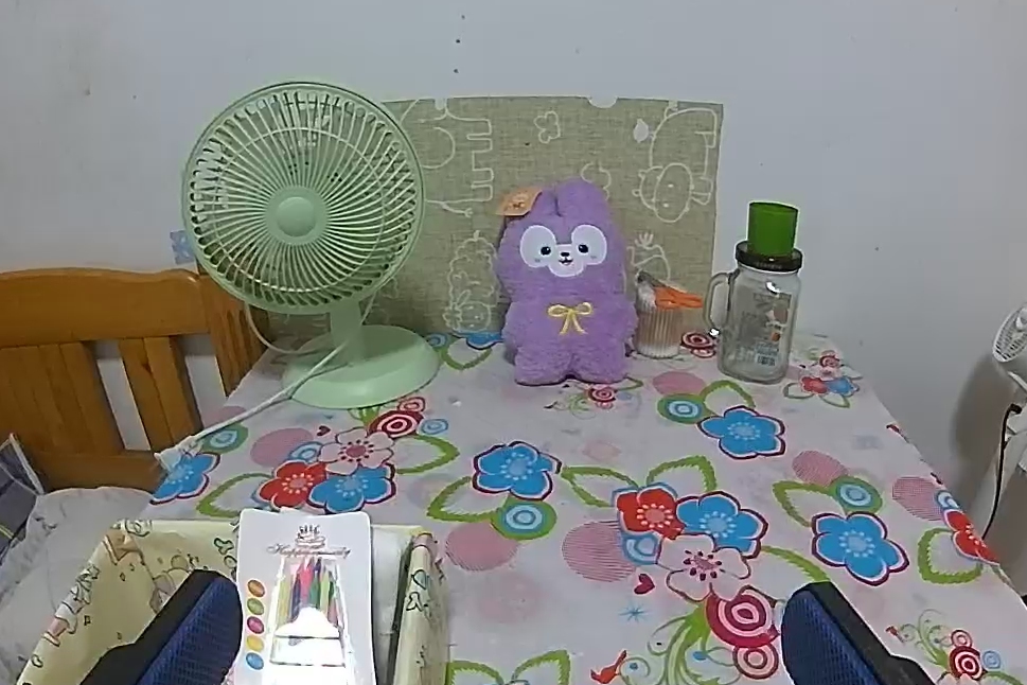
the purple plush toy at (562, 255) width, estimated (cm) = 12.4
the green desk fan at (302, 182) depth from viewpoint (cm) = 50.7
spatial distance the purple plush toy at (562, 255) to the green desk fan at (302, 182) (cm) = 27.9
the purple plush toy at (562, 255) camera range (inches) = 26.2
